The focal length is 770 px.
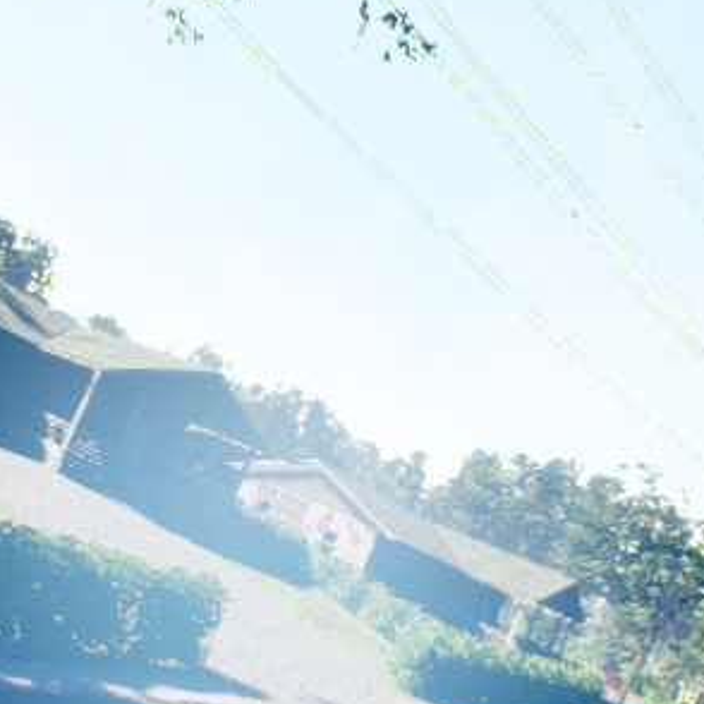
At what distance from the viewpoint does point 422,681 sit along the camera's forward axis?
22092mm

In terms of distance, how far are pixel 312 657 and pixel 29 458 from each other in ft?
47.1

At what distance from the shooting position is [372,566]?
3886 centimetres

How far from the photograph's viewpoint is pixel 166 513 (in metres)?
31.6

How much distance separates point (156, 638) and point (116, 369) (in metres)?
17.1

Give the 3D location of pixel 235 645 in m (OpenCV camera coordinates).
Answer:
(-2.90, 7.36, 17.97)

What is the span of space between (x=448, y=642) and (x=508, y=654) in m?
6.43

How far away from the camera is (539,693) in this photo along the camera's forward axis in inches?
1235

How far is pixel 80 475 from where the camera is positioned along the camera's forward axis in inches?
1206

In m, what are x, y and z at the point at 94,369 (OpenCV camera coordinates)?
(-10.78, 0.96, 31.43)

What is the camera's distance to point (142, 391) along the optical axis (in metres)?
31.6

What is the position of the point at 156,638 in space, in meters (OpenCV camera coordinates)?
(-3.66, 5.40, 13.44)

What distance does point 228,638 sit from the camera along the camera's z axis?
59.9 feet

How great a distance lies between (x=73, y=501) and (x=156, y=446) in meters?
13.9

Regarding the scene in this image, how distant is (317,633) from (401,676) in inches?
135

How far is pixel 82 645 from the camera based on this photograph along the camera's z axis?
12.2 m

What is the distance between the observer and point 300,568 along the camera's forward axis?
3656cm

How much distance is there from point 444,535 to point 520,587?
26.9 ft
